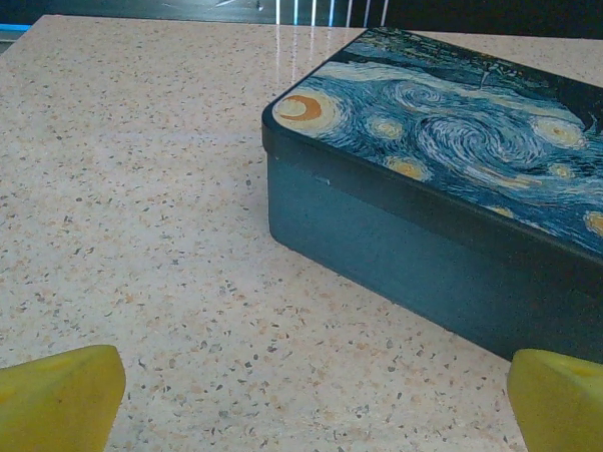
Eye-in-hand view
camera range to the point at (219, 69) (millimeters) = 339
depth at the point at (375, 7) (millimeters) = 407
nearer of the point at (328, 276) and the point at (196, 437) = point at (196, 437)
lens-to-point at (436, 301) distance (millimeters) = 174
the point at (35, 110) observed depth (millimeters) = 286
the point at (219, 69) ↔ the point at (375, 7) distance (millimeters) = 189
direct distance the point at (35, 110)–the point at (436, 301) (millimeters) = 303
